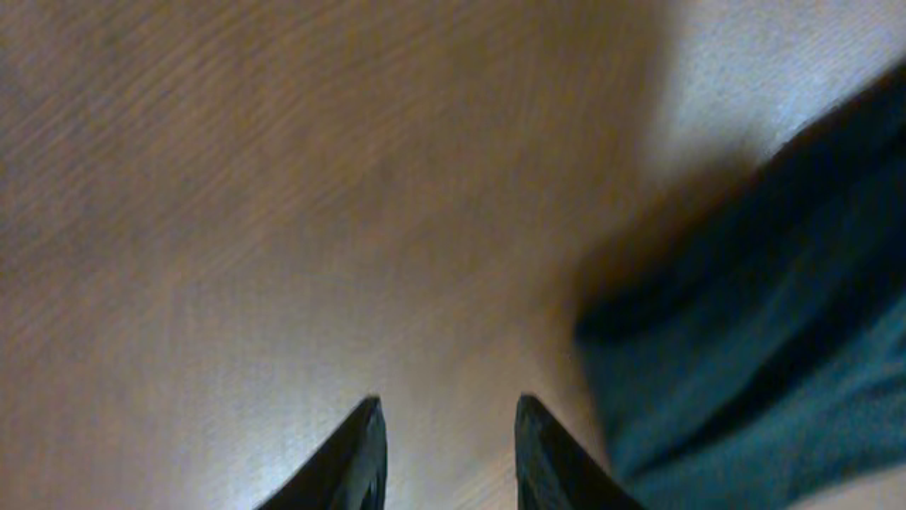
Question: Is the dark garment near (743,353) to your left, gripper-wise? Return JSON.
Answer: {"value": false}

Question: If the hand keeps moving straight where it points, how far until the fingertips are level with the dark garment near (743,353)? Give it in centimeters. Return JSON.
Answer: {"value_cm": 7.9}

